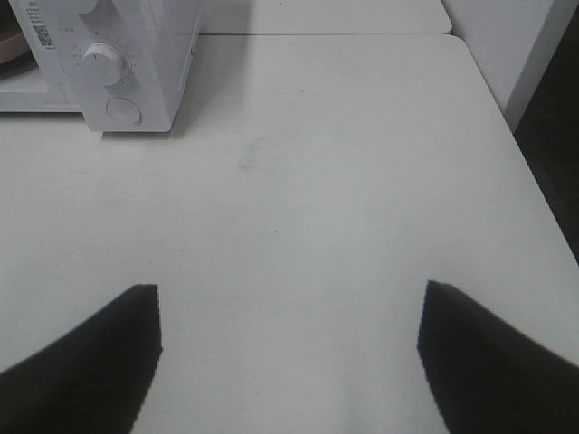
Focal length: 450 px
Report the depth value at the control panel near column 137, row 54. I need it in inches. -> 17.5
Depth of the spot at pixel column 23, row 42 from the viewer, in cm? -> 53.1
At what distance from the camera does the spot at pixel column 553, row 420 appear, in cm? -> 6.6
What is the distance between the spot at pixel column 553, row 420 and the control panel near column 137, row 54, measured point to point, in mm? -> 457
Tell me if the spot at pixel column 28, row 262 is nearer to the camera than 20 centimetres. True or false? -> False
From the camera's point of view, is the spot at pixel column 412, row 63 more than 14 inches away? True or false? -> True
